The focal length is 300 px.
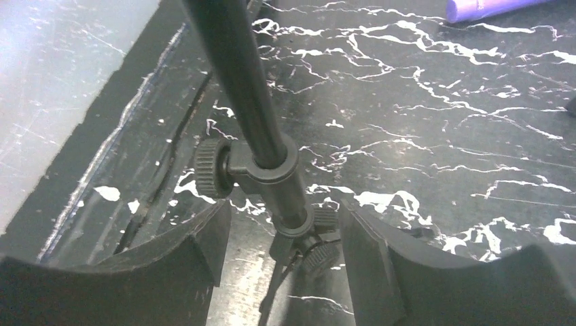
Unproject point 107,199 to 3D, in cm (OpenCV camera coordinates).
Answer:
(-17.7, 3.3, 28.6)

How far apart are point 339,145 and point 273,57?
0.458 feet

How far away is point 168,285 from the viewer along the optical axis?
3.14 inches

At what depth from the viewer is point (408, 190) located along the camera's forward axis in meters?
0.251

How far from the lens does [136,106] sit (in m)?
0.333

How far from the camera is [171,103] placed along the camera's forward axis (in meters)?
0.332

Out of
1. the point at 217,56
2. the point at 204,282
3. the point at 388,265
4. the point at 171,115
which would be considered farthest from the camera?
the point at 171,115

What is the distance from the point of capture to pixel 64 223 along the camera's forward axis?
0.908 ft

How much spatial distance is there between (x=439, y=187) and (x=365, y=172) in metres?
0.062

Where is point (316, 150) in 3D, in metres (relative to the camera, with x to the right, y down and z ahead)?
(0.027, -0.015, 0.279)

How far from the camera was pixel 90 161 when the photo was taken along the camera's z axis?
30.4 cm

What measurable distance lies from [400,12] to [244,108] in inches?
14.07

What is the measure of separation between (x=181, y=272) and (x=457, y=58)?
0.338 meters

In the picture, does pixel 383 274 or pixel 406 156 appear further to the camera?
pixel 406 156

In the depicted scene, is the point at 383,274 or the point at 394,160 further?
the point at 394,160

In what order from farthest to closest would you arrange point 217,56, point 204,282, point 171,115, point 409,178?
point 171,115, point 409,178, point 204,282, point 217,56

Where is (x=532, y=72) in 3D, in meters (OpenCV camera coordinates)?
(0.243, -0.093, 0.289)

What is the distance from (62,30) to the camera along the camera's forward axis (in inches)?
16.31

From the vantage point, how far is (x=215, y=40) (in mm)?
53

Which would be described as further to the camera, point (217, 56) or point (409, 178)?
point (409, 178)

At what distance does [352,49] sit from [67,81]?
1.152 ft

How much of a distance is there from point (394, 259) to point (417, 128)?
22.5 cm

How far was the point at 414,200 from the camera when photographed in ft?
0.809
